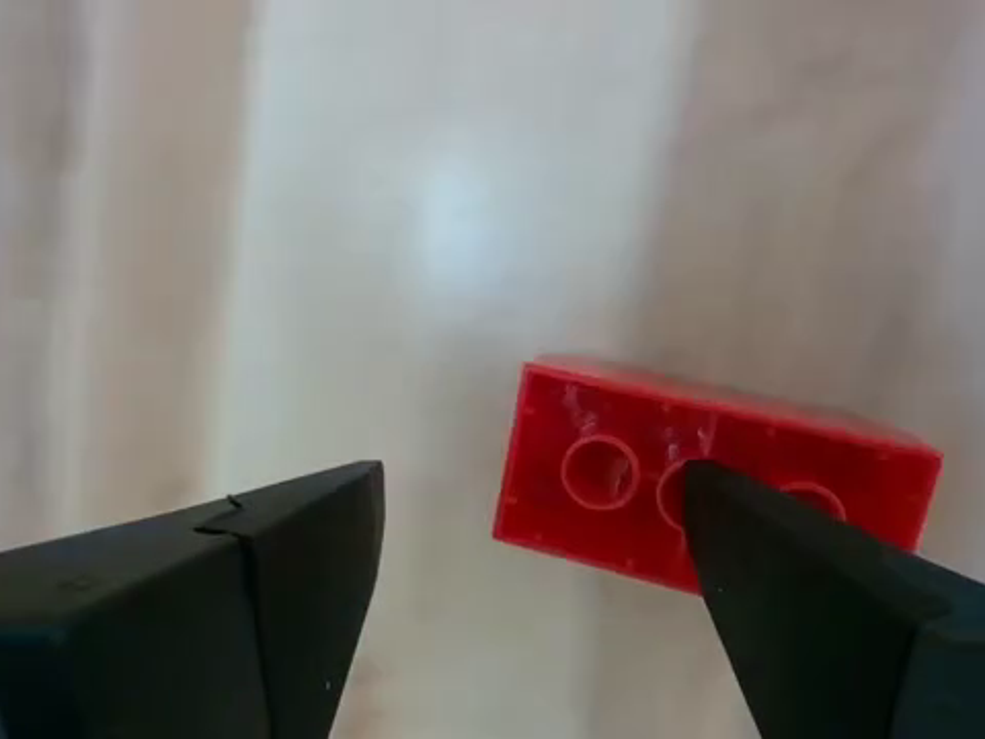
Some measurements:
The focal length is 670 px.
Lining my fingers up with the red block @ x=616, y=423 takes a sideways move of 1.4 cm to the right.
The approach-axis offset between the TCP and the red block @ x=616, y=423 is 0.9 cm.
